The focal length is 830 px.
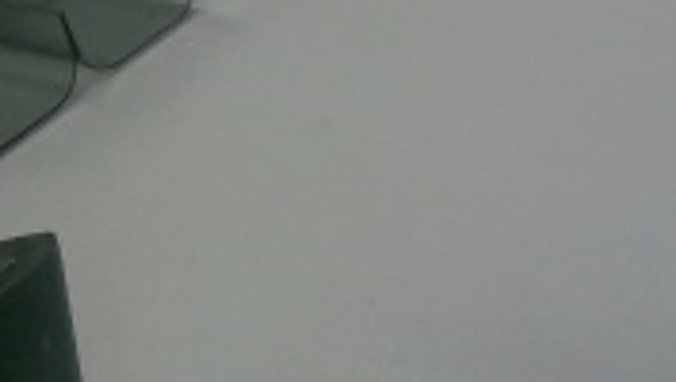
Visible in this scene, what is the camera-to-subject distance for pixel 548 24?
26.7 centimetres

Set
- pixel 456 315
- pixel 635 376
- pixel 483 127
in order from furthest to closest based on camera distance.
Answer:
pixel 483 127 > pixel 456 315 > pixel 635 376

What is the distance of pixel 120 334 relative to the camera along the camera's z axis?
0.18 meters

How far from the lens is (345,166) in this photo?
0.733 ft

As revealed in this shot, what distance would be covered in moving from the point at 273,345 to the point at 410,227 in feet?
0.15

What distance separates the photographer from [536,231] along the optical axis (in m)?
0.19

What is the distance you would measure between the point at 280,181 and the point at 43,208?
0.206 feet

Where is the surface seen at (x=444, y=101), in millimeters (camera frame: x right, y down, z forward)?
(31, -26, 241)

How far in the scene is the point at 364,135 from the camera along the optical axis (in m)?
0.23

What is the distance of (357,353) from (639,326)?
58mm

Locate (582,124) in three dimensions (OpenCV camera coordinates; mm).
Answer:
(66, -18, 221)

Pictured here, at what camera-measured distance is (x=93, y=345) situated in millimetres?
184

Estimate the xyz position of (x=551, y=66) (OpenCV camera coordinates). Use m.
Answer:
(0.064, -0.037, 0.247)

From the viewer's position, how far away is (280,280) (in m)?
0.19

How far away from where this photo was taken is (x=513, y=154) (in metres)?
0.22

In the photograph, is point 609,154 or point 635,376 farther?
point 609,154

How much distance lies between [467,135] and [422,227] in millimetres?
39

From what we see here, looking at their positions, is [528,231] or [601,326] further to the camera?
[528,231]

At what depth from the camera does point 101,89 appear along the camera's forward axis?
27.5 cm

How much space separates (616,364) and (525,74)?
0.11m

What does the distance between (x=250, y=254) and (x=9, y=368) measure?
0.12 metres

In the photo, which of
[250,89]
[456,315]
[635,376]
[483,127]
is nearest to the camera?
[635,376]
